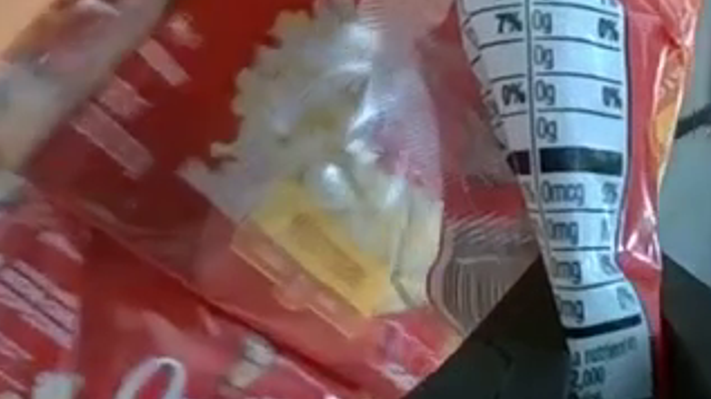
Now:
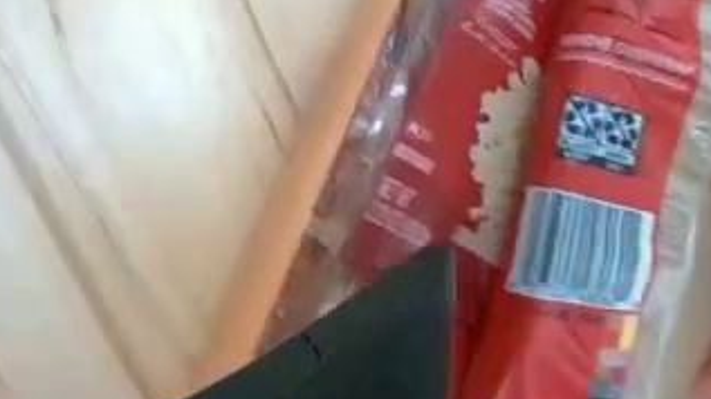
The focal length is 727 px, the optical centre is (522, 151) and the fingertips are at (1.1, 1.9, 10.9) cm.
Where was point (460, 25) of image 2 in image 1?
out of view
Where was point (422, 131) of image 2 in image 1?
[187, 33]
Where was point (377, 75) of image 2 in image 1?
out of view
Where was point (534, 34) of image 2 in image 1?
out of view
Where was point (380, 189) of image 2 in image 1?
[104, 89]
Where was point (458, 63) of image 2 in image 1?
out of view
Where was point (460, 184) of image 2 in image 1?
[213, 111]
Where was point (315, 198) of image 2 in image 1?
[5, 44]
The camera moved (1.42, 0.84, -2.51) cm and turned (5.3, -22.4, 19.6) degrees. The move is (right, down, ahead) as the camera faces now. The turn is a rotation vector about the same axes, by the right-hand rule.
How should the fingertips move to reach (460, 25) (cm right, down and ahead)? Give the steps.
In image 1: out of view, so can't triangulate
Estimated depth ≈ 17.8 cm
Right of the camera = (x - centre x) × depth / focal length = (460 - 522) × 17.8 / 727 = -1.5 cm
Down from the camera = (y - centre y) × depth / focal length = (25 - 151) × 17.8 / 727 = -3.1 cm
Offset = (right, down, depth) - fingertips = (-1.5, -3.1, 17.8) - (1.1, 1.9, 10.9) = (-2.6, -5.0, 6.9) cm
Would closing now pinch that exact spot? no
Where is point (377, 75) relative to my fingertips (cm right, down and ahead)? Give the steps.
In image 1: out of view, so can't triangulate
Estimated depth ≈ 16.5 cm
Right of the camera = (x - centre x) × depth / focal length = (377 - 522) × 16.5 / 727 = -3.3 cm
Down from the camera = (y - centre y) × depth / focal length = (75 - 151) × 16.5 / 727 = -1.7 cm
Offset = (right, down, depth) - fingertips = (-3.3, -1.7, 16.5) - (1.1, 1.9, 10.9) = (-4.4, -3.6, 5.6) cm
Would closing now pinch that exact spot? no
